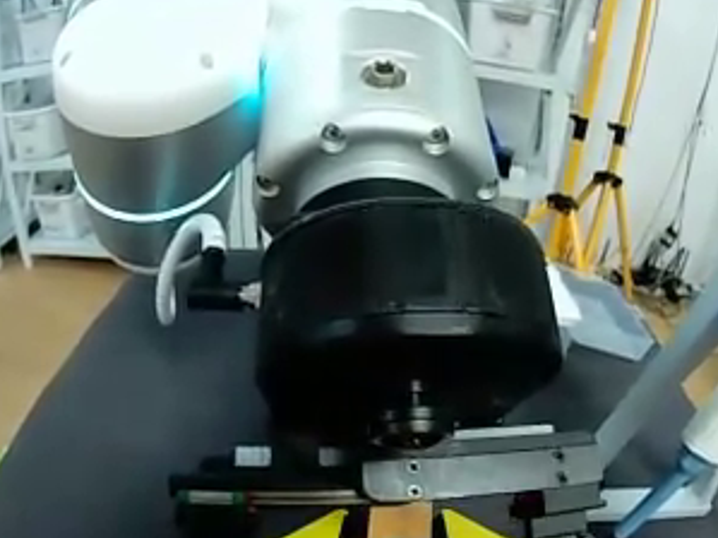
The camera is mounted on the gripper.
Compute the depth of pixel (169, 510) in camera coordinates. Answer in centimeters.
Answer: 34
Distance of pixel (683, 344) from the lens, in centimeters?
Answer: 26
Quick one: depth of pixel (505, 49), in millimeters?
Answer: 1512
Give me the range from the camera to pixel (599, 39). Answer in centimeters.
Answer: 138
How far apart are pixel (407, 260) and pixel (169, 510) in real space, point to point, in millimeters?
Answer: 344
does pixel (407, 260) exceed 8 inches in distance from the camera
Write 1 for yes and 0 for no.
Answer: 0
